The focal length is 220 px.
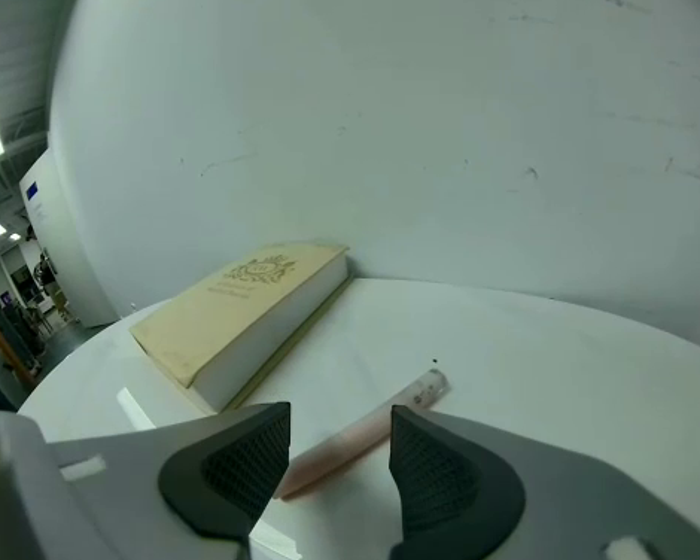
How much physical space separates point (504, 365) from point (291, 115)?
333 mm

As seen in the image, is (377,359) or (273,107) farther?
(273,107)

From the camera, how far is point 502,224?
20.2cm

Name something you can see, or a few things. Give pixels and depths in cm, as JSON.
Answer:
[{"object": "pink makeup stick", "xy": [358, 437], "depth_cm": 11.7}]

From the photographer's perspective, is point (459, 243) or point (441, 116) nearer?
point (441, 116)

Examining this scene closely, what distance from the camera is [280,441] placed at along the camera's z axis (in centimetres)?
7.9

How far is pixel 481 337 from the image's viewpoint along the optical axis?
0.177 m

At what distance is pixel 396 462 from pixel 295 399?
0.306 ft

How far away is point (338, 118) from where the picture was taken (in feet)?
0.715

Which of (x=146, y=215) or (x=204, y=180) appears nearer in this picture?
(x=204, y=180)

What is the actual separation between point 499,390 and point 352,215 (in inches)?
9.13

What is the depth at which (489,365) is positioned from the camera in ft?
0.495

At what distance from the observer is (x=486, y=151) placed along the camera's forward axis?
0.586 ft

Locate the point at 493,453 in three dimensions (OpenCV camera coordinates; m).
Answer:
(0.041, 0.048, 0.047)

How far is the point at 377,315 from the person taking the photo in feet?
0.743

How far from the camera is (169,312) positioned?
201mm

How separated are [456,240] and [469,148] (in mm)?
94

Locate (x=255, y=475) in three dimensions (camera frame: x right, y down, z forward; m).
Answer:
(-0.032, 0.067, 0.057)
